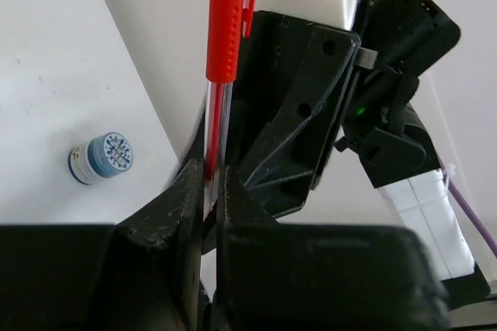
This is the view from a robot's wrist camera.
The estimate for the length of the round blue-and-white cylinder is 9 cm.
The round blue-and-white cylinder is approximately 6 cm in width.
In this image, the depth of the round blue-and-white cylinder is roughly 48 cm.
